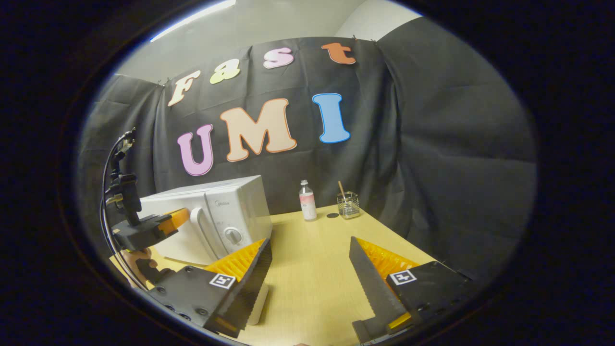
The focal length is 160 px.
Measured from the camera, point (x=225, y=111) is six hundred eighty-one millimetres away.
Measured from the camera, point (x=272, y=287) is two hundred fifty-two millimetres away.
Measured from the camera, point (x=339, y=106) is seven hundred nine millimetres away.
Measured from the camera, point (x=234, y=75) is six hundred sixty-seven millimetres away.
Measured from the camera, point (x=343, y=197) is six hundred twenty-five millimetres away.
